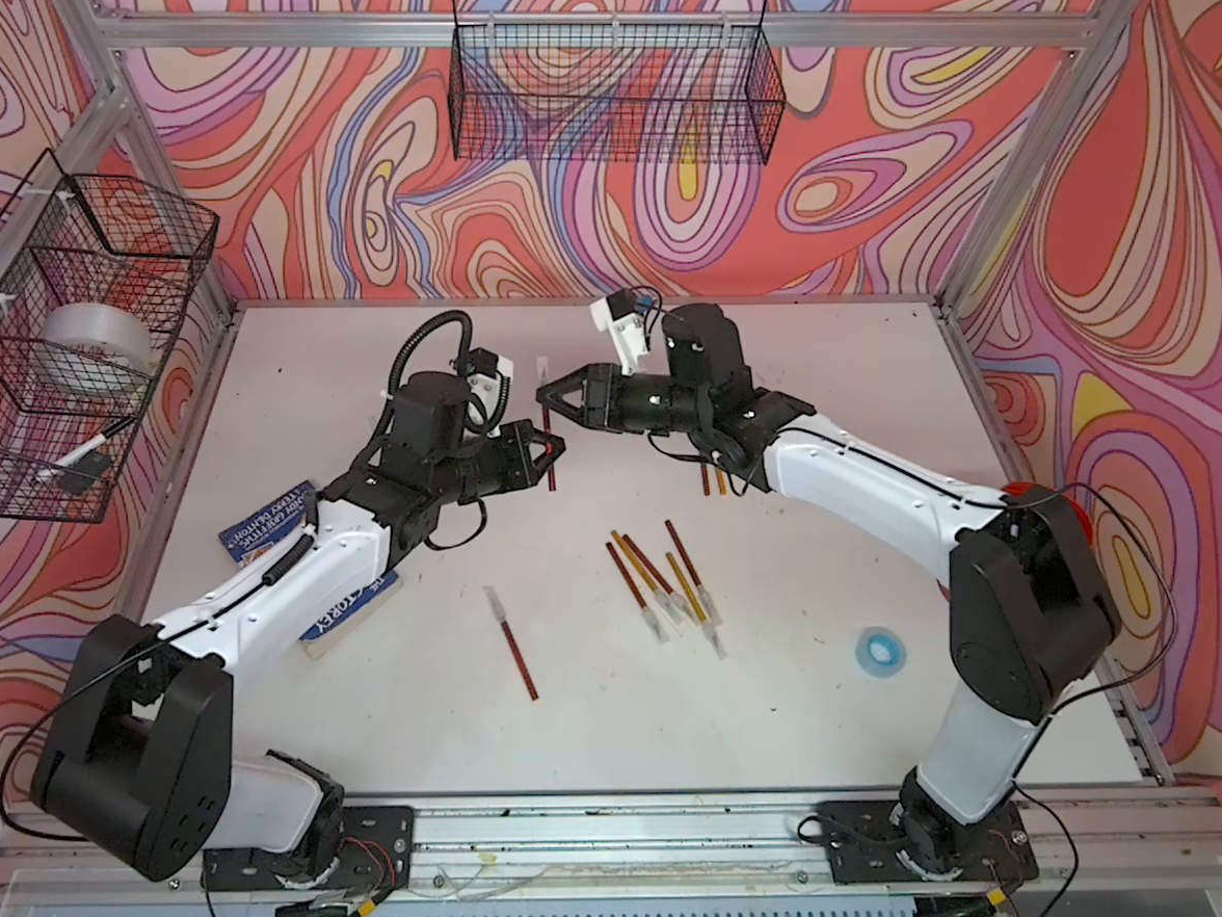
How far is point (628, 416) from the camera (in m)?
0.75
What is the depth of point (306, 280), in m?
1.23
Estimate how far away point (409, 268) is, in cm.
121.8
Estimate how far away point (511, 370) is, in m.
0.79
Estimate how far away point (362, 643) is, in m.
0.88
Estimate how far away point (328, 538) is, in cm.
56.3
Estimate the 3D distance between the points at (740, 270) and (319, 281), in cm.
68.0
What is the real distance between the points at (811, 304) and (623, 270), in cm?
31.9
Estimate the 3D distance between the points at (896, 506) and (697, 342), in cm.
21.1
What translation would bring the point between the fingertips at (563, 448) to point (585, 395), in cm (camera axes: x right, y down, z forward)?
2.1, -5.9, -5.6
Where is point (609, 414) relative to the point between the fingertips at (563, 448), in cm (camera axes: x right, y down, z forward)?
4.3, -4.2, -9.4
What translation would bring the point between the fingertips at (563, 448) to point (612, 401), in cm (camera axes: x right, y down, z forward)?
4.6, -5.4, -8.7
